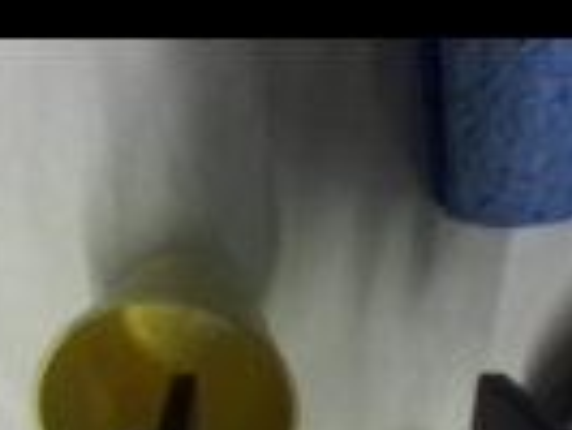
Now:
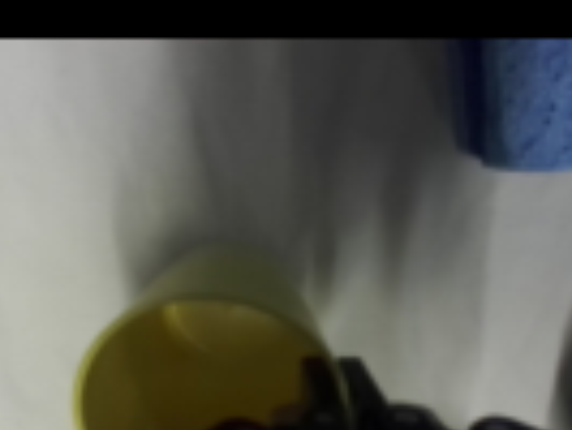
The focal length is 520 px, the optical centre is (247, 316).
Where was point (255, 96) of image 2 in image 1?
[233, 139]
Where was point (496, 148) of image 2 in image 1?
[455, 203]
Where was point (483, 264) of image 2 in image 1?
[448, 300]
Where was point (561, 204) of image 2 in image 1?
[522, 246]
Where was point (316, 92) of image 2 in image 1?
[290, 137]
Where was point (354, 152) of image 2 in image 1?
[327, 193]
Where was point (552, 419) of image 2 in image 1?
out of view
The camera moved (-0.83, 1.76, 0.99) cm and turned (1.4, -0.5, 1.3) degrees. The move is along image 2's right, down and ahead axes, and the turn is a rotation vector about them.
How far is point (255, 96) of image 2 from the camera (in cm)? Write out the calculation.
Match in image 1: (233, 139)
Lens distortion: small
Corrected for the turn = (233, 139) rotated by (-1.4, 0.5, -1.3) degrees = (234, 153)
Parallax in y = 153 - 96 = 57 px
Pixels from centre = 153 - 316 = -163 px
Depth = (focal length × move down - pixels from centre × move ahead) / parallax = (520 × 1.76 - (-163) × 0.99) / 57 = (915.2 - (-161.37)) / 57 = 1076.57 / 57 = 18.9 cm
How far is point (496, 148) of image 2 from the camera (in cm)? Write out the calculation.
Match in image 1: (455, 203)
Lens distortion: small
Corrected for the turn = (455, 203) rotated by (-1.4, 0.5, -1.3) degrees = (457, 211)
Parallax in y = 211 - 148 = 63 px
Pixels from centre = 211 - 316 = -105 px
Depth = (focal length × move down - pixels from centre × move ahead) / parallax = (520 × 1.76 - (-105) × 0.99) / 63 = (915.2 - (-103.95)) / 63 = 1019.15 / 63 = 16.2 cm
